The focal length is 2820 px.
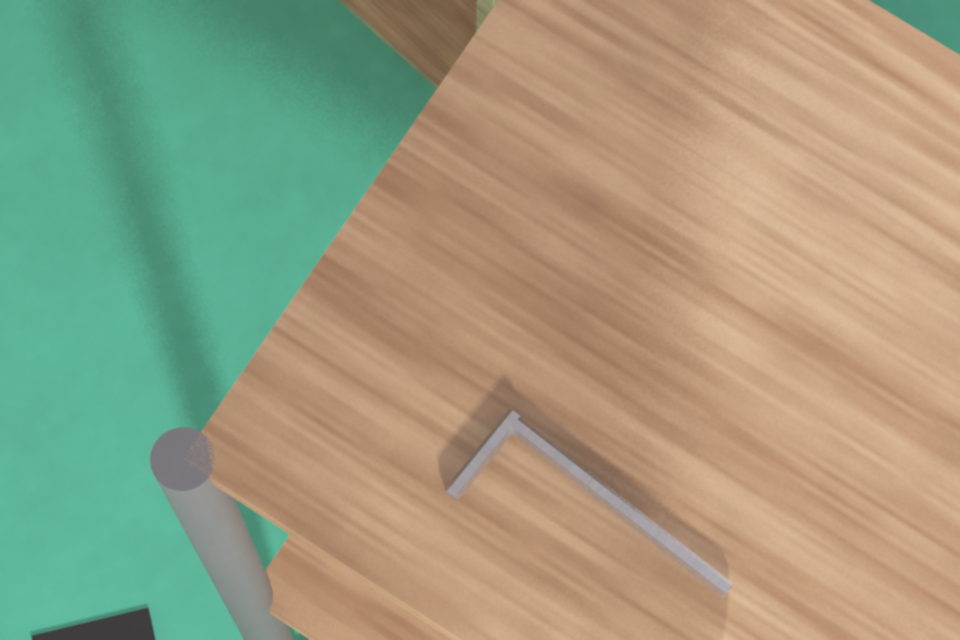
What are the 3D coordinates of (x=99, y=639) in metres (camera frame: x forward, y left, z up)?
(1.375, 0.185, -0.156)

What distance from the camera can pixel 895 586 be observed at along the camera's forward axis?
2.705 ft

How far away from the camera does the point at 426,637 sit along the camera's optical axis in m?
1.09

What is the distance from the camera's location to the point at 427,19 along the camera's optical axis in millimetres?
1446

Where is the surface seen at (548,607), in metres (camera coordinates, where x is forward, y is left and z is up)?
(0.822, -0.020, -0.084)

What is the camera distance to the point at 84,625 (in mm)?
1376

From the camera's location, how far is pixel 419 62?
1.44 meters

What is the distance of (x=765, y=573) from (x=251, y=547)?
225mm

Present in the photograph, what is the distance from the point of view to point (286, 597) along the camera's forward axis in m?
1.10

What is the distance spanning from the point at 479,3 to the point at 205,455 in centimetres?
48.0

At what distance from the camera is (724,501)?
83.0cm

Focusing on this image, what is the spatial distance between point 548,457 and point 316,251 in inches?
24.01

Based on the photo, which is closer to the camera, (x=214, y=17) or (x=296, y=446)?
(x=296, y=446)

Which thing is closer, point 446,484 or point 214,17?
point 446,484

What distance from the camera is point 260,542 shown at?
1389mm

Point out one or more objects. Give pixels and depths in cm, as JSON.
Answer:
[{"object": "hex key", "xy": [587, 484], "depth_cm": 82.6}]
